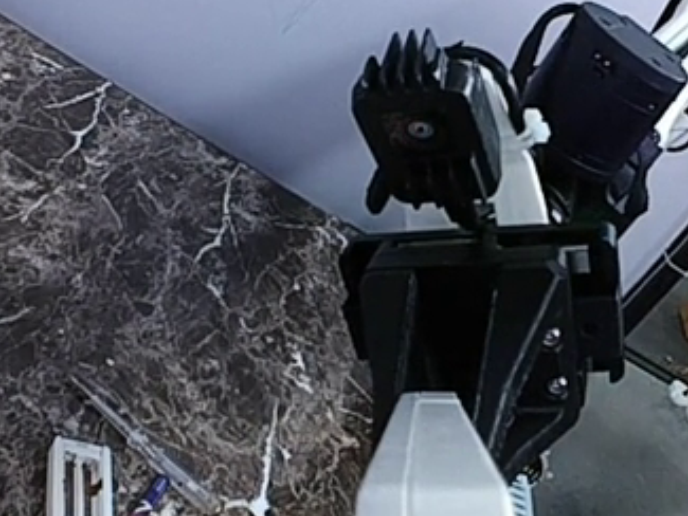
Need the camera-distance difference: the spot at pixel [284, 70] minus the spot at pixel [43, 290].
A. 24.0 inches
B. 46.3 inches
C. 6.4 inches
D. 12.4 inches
D
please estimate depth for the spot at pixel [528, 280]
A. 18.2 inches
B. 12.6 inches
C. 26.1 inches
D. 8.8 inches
D
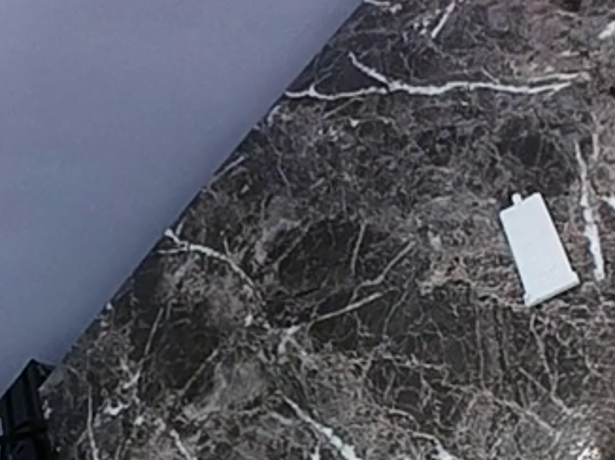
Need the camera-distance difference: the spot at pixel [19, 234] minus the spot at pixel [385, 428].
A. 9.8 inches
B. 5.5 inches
A
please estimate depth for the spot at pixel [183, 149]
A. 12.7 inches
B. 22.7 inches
B
